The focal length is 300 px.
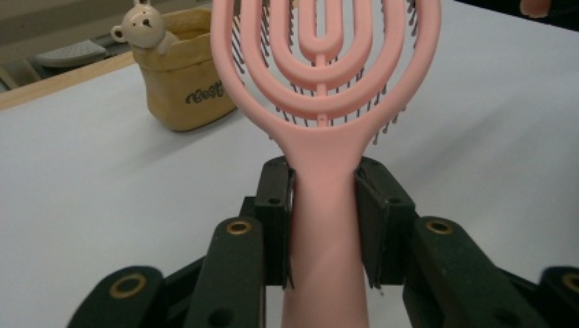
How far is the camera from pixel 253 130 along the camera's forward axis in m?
0.262

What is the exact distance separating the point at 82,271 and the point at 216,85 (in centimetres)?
16.2

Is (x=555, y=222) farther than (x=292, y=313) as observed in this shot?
Yes

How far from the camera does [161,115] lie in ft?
0.832

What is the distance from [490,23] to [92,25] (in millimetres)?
1392

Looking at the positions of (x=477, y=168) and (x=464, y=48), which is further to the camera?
(x=464, y=48)

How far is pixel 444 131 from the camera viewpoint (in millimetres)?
244

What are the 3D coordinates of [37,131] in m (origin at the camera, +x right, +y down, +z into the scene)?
(-0.243, -0.031, 0.283)

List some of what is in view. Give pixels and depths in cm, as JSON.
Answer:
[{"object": "brush", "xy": [325, 75], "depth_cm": 8.2}]

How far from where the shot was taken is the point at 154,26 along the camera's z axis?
0.198 m

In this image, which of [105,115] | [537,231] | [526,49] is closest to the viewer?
[537,231]

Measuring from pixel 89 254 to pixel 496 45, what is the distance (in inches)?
17.25

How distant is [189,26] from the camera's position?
26.5 cm

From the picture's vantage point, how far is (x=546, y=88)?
27.4 cm

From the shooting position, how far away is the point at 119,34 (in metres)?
0.199

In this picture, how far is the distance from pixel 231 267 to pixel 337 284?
0.107ft

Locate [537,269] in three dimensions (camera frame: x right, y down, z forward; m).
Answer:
(0.137, 0.058, 0.163)

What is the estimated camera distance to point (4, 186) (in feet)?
0.772
